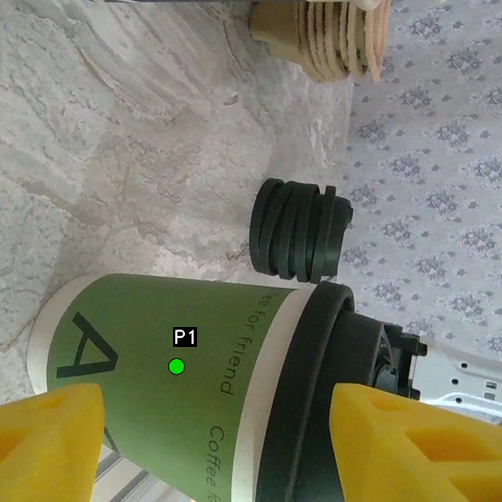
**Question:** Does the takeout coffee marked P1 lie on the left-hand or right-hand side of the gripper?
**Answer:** Left

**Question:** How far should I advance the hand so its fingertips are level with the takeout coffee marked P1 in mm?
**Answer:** 28 mm

